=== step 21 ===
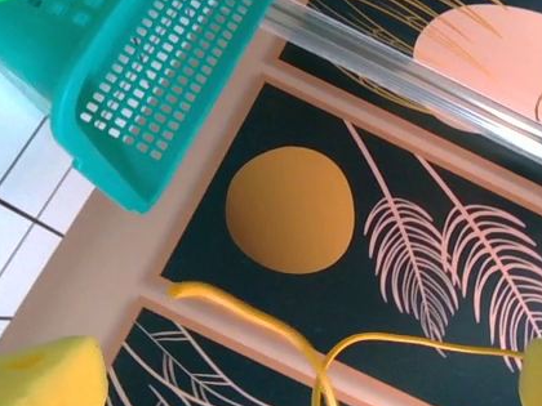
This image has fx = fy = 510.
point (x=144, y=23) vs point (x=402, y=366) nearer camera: point (x=144, y=23)
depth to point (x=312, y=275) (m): 0.680
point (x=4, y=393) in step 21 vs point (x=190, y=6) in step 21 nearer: point (x=4, y=393) in step 21
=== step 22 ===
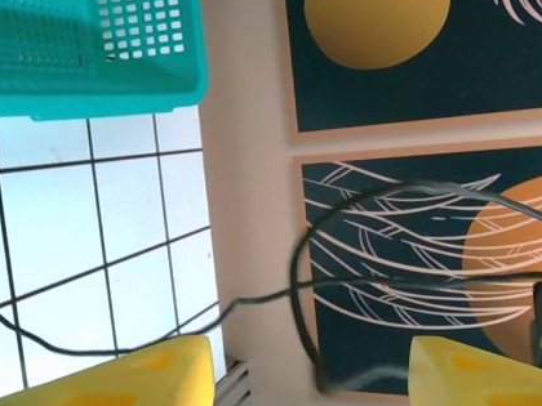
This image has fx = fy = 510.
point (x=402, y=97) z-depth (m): 0.609
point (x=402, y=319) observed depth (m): 0.649
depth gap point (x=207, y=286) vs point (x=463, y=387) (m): 0.588
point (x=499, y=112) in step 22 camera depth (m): 0.565
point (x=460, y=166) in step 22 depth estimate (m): 0.593
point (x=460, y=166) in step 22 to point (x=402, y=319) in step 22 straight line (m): 0.207
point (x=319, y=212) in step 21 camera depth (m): 0.701
